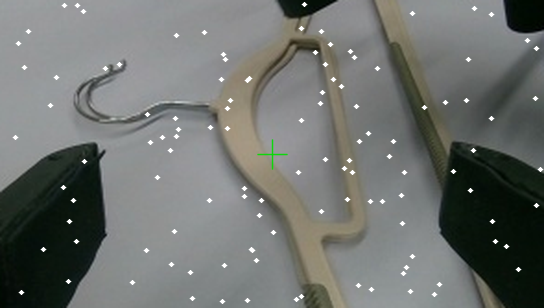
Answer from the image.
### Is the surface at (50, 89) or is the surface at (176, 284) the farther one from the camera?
the surface at (50, 89)

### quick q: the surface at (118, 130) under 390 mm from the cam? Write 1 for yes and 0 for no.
1

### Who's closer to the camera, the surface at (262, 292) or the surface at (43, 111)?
The surface at (262, 292).

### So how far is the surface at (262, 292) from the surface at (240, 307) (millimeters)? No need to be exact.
Close to 11 mm.

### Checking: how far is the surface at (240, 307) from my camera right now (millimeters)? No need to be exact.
Around 159 mm.

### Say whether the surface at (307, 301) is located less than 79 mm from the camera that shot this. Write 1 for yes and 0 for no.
0

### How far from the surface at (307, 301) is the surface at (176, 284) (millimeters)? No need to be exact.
About 53 mm, straight-line.

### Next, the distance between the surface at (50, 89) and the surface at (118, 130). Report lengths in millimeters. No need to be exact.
55 mm

